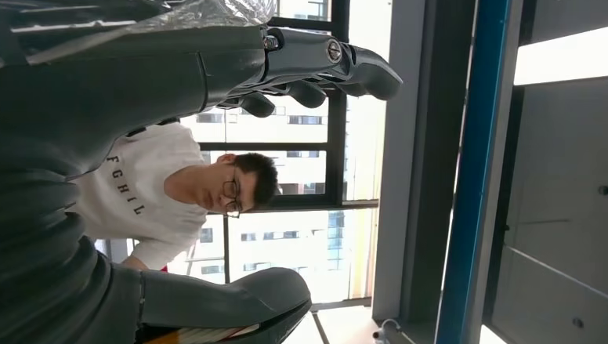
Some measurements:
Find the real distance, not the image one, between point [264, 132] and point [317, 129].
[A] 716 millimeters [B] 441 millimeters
[B] 441 millimeters
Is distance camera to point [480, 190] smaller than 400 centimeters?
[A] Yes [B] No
[A] Yes
